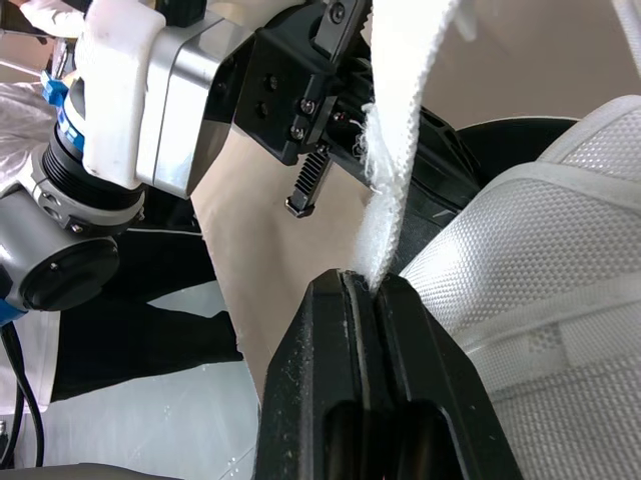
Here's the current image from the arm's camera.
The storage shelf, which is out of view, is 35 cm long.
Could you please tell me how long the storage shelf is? The storage shelf is 35 cm long.
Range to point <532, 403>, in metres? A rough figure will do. Maybe 0.08 m.
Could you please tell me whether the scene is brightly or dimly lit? Fairly brightly lit
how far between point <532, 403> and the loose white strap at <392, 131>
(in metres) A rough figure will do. The distance is about 0.06 m.
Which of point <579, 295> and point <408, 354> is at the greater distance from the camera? My answer is point <579, 295>.
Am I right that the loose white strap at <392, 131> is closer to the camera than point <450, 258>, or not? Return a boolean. True
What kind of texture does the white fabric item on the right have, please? A woven mesh texture
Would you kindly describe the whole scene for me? A black gripper in the foreground is holding a white strap with a frayed edge, next to a white mesh item on a tan surface. Another robot arm with silver, black and white parts reaches in from the upper left. Dark-clothed legs and a pale, shiny floor can be seen in the background.
